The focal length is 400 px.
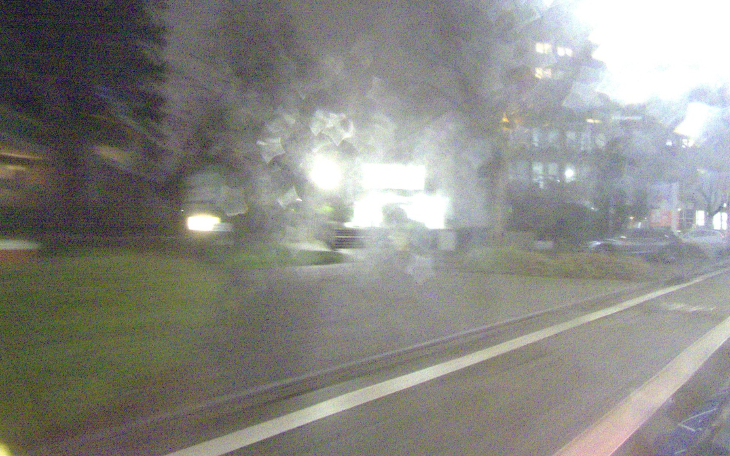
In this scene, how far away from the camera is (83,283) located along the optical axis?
173 inches

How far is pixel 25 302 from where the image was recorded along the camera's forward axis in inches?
153

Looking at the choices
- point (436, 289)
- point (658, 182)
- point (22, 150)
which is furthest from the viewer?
point (658, 182)

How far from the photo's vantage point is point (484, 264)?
1213 centimetres

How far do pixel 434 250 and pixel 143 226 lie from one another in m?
13.1

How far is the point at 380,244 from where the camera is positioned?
2248 centimetres

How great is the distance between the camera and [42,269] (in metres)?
4.81

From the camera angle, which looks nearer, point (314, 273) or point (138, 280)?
point (138, 280)

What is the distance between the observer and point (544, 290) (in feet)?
30.4

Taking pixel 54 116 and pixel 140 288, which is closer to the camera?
pixel 140 288

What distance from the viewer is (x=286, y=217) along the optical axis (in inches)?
1355

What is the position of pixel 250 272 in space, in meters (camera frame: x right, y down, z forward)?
(-3.06, 1.14, 10.77)

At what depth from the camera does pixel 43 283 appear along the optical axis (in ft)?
14.2

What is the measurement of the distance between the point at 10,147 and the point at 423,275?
17.1 metres

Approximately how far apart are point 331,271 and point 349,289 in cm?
251

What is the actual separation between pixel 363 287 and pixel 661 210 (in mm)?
20926

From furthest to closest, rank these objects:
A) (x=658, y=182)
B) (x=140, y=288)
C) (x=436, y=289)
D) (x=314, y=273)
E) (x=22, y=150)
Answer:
(x=658, y=182)
(x=22, y=150)
(x=314, y=273)
(x=436, y=289)
(x=140, y=288)

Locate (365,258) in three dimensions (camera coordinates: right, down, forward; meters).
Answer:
(0.02, 1.09, 14.85)

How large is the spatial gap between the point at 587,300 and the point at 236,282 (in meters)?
7.58

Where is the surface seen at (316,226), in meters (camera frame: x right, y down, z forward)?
(-3.44, -0.13, 28.72)

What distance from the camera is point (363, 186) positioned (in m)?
46.7

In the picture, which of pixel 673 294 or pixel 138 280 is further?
pixel 673 294

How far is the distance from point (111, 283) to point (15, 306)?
0.84 m
